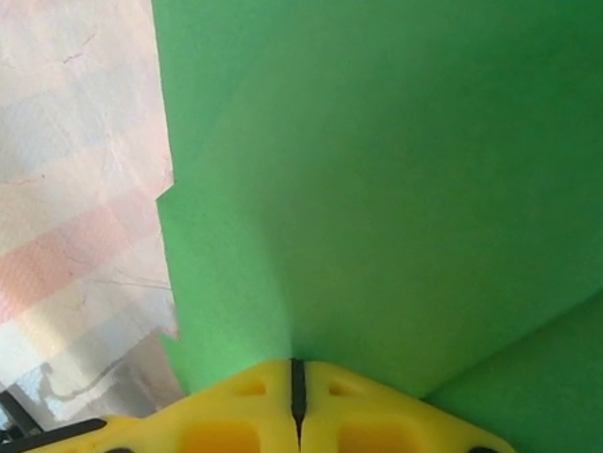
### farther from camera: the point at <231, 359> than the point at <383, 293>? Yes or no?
yes

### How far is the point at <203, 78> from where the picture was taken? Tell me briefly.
From the lens, the point at <203, 78> is about 2.9in away.

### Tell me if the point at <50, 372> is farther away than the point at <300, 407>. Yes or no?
yes

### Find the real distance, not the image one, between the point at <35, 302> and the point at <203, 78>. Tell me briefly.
The point at <35, 302> and the point at <203, 78> sit about 7.3in from each other.

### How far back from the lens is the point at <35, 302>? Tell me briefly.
The point at <35, 302> sits 8.8in from the camera.

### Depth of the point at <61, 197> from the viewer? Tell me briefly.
The point at <61, 197> sits 5.5in from the camera.

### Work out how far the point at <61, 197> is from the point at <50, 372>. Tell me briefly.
As the crow flies, the point at <61, 197> to the point at <50, 372> is 6.9in.

